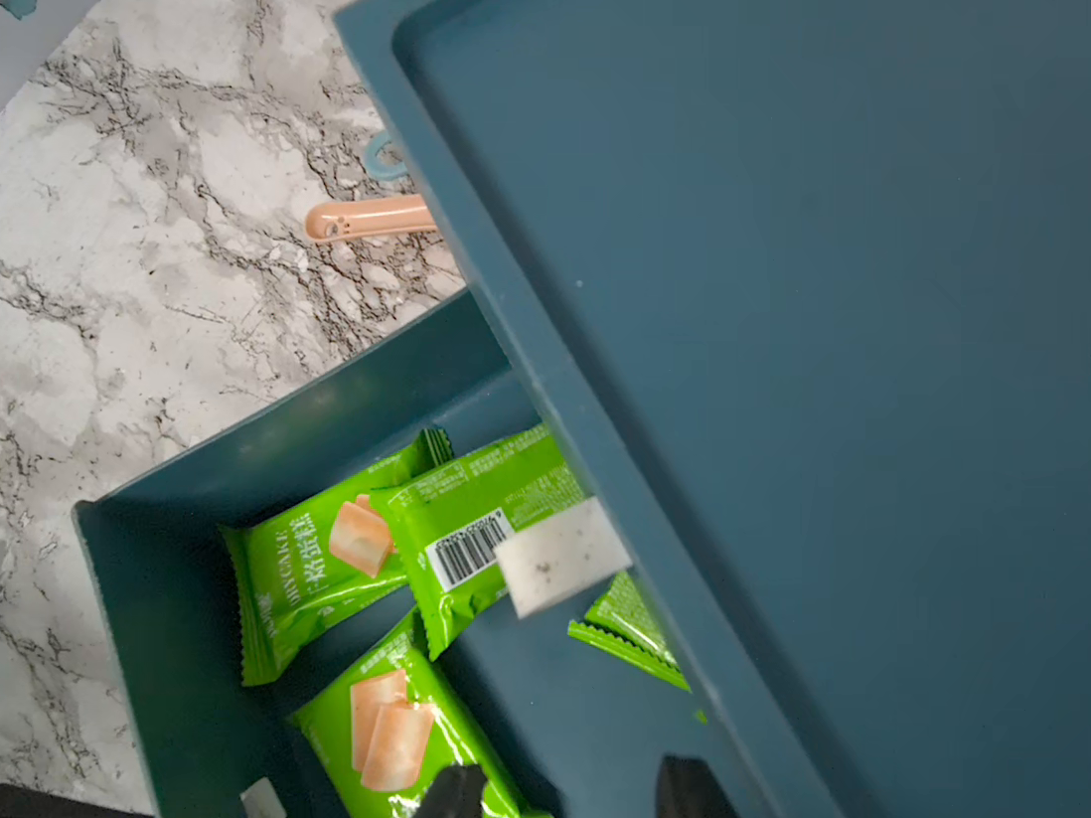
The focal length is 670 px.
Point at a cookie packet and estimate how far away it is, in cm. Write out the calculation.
Position in the image: (385, 727)
Edge pixels: (349, 813), (478, 727)
Span in pixels = sqrt((478 - 349)^2 + (813 - 727)^2) = 155 px
Real span: about 4.7 cm
Depth = focal length * real span / span in pixels = 670 * 4.7 / 155 = 20.3 cm
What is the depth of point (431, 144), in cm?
10.6
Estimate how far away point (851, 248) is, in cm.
9.6
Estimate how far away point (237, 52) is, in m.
0.435
